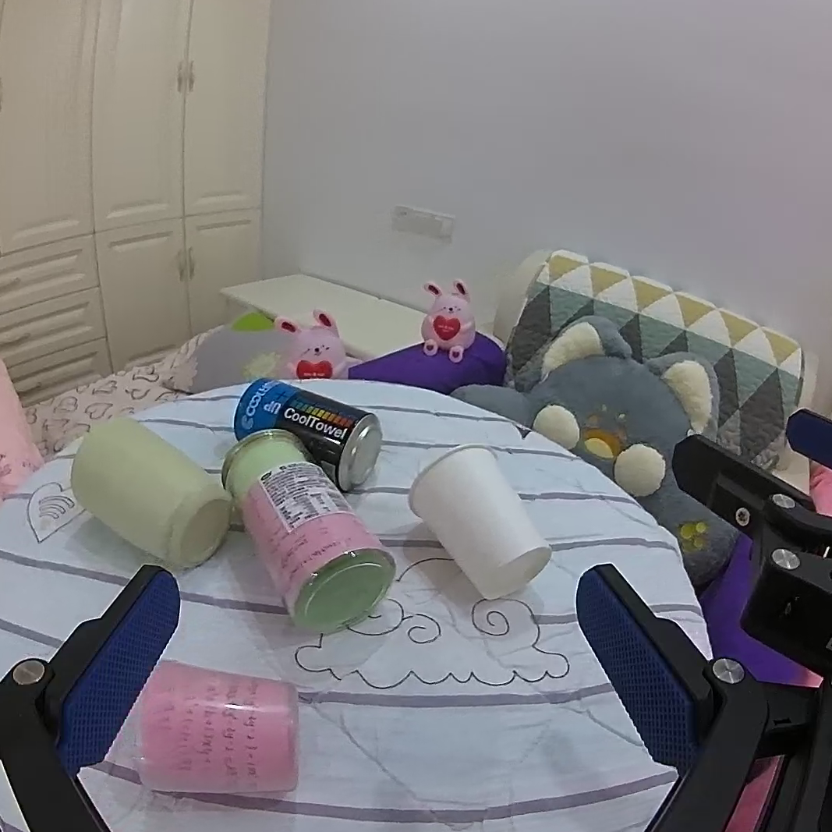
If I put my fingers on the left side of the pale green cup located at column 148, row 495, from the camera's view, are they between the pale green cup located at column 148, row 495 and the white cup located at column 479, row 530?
no
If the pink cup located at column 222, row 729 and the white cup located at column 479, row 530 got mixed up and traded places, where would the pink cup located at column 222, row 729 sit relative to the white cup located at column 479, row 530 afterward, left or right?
right
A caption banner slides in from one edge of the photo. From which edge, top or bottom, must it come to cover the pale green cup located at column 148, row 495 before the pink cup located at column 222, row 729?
top
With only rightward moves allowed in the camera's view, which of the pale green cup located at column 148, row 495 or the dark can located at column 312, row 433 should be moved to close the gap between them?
the pale green cup
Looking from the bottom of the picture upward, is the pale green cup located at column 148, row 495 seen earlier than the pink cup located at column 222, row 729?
no
